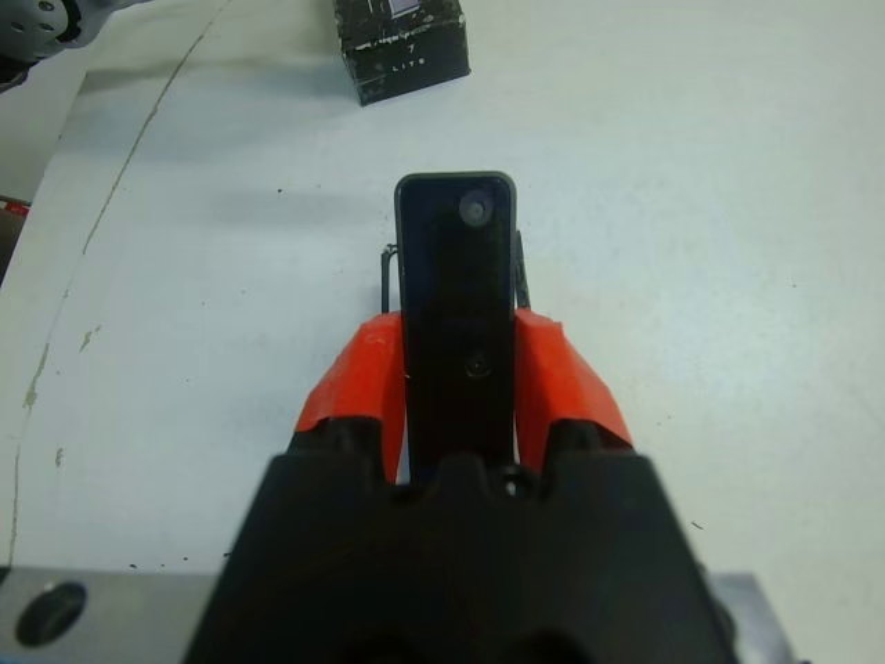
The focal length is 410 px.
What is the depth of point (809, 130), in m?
0.16
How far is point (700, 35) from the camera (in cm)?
18.1
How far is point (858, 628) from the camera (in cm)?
10.9
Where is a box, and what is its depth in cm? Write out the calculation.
Position in the image: (404, 47)
Edge pixels: (342, 53), (465, 38)
Size in the image = sqrt((465 - 342)^2 + (53 - 38)^2) = 124 px
Physical size: about 5.3 cm
Depth = focal length * physical size / size in the image = 410 * 5.3 / 124 = 17.5 cm
